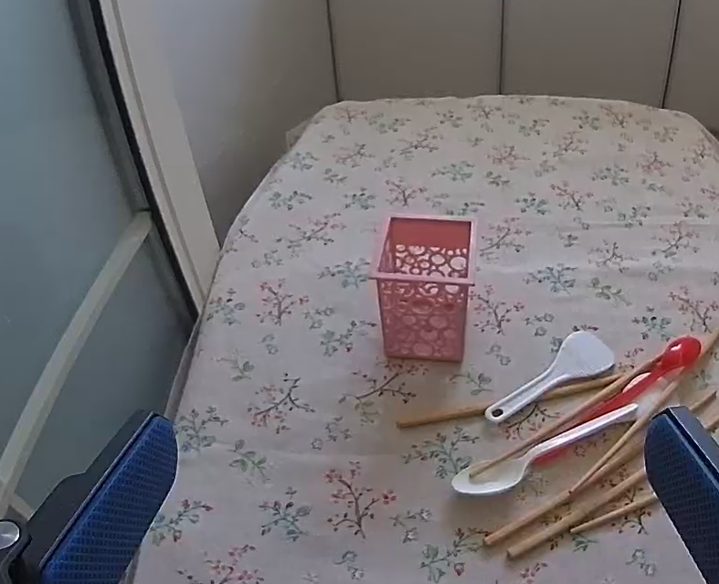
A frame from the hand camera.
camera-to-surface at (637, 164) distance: 26.3 inches
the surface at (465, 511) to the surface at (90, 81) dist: 16.6 inches
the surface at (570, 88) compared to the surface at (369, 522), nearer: the surface at (369, 522)
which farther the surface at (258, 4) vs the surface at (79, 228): the surface at (258, 4)
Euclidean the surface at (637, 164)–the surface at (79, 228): 25.8 inches
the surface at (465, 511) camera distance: 15.1 inches
